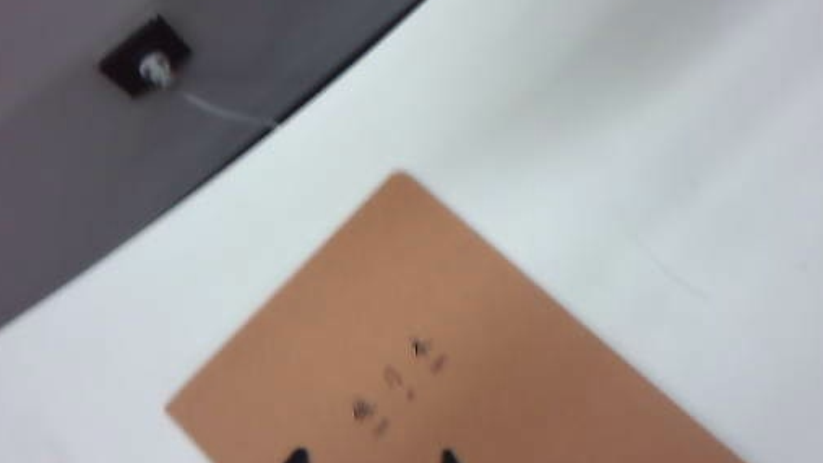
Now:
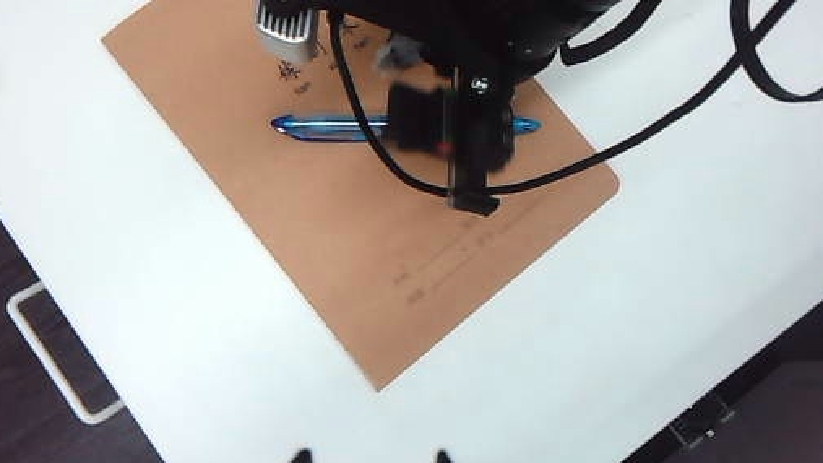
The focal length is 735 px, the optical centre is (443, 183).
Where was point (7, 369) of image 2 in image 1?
out of view
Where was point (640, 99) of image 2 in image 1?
[768, 374]
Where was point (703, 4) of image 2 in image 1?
[814, 246]
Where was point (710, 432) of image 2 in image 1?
out of view
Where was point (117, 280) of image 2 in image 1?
out of view
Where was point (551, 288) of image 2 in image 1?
out of view
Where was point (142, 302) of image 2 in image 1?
out of view
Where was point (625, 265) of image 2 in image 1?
out of view
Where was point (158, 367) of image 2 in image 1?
out of view
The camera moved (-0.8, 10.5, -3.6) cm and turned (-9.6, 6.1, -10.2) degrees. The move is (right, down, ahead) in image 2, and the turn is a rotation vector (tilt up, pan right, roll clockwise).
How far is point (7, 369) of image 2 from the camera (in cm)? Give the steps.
Same point in image 1: out of view, so can't triangulate
Estimated depth ≈ 106.8 cm
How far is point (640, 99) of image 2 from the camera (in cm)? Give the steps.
Same point in image 1: (768, 374)
Lens distortion: small
Corrected for the turn = (768, 374) rotated by (9.6, -6.1, 10.2) degrees = (644, 286)
Parallax in y = 286 - 99 = 187 px
Pixels from centre = 286 - 183 = 103 px
Depth = (focal length × move down - pixels from centre × move ahead) / parallax = (735 × 10.5 - 103 × (-3.6)) / 187 = (7717.5 - (-370.8)) / 187 = 8088.3 / 187 = 43.3 cm
